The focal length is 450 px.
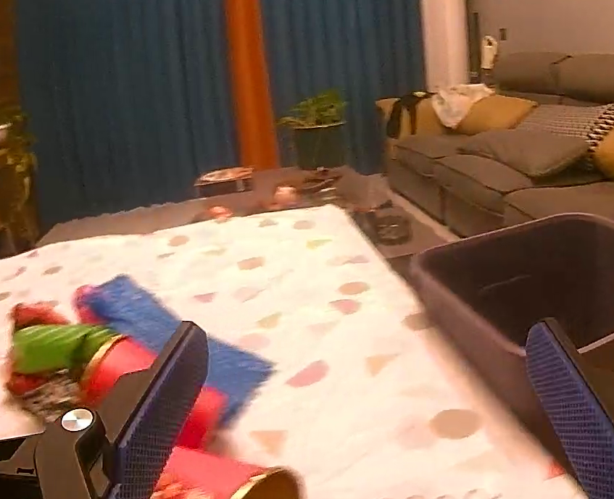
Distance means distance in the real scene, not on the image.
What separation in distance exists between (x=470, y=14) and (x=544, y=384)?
12.301 feet

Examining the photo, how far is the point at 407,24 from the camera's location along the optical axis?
10.279 ft

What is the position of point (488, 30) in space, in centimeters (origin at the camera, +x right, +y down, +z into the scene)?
(135.4, -166.1, 290.9)

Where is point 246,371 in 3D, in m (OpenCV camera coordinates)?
(-0.051, 0.099, 0.354)

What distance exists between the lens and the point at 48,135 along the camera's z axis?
2.982 metres

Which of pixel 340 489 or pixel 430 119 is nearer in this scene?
pixel 340 489

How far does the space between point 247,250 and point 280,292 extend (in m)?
0.144

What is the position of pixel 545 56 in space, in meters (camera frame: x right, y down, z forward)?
(1.397, -1.138, 2.206)

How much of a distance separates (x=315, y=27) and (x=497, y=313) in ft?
10.244

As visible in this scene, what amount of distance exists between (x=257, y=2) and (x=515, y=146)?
2.219 m

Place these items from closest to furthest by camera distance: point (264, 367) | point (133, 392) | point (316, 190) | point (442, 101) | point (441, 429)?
point (133, 392) < point (441, 429) < point (264, 367) < point (316, 190) < point (442, 101)

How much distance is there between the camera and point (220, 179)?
1.876 meters

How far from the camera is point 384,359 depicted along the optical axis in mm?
364

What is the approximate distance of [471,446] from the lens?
259mm

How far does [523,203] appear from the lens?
4.728ft

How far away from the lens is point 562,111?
6.091 ft

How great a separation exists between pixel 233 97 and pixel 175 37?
2.117ft

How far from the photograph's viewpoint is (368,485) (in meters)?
0.246

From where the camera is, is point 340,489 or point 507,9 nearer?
point 340,489

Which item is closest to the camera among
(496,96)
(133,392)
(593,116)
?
(133,392)

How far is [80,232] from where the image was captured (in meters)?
2.946

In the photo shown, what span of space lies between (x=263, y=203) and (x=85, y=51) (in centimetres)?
237.2

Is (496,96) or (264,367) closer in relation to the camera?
(264,367)
